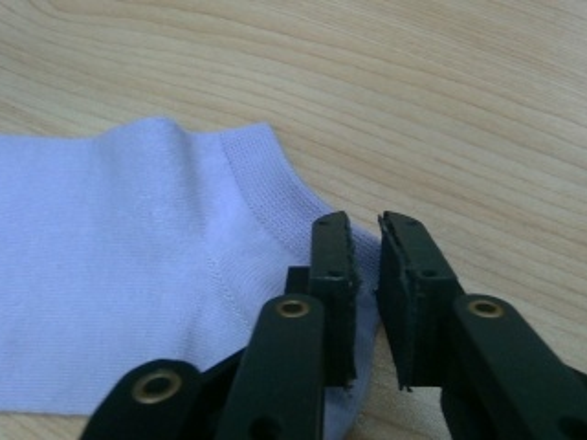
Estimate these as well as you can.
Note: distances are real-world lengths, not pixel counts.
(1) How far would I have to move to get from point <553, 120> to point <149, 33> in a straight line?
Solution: about 15.7 cm
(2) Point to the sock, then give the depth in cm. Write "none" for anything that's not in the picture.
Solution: <107, 255>, 11.9 cm
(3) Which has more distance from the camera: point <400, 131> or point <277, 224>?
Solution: point <400, 131>
